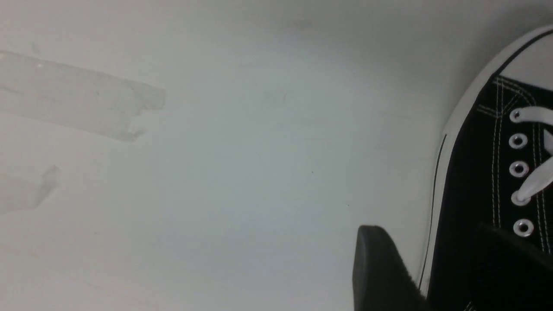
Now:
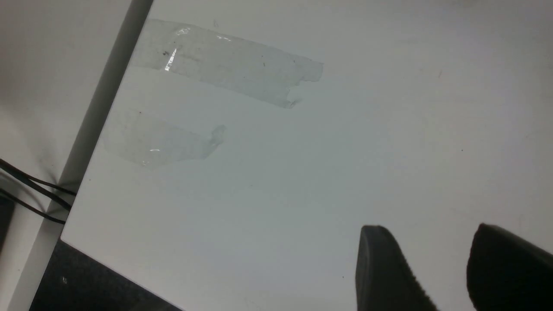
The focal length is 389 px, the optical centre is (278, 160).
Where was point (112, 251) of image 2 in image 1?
out of view
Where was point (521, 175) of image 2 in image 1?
[366, 188]
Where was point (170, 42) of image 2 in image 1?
out of view
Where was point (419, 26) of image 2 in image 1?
[259, 47]
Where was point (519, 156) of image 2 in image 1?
[362, 170]
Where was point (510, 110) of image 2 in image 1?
[350, 126]
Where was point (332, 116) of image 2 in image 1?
[180, 145]
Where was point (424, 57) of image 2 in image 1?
[266, 79]
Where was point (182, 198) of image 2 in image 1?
[11, 258]
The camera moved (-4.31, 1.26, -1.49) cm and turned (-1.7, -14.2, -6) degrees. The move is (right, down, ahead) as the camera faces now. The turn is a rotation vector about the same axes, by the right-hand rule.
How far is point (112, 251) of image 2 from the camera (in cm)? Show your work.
Same point in image 1: out of view, so can't triangulate
Depth ≈ 37.6 cm
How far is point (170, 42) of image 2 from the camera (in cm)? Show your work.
Same point in image 1: out of view, so can't triangulate
Depth ≈ 37.4 cm
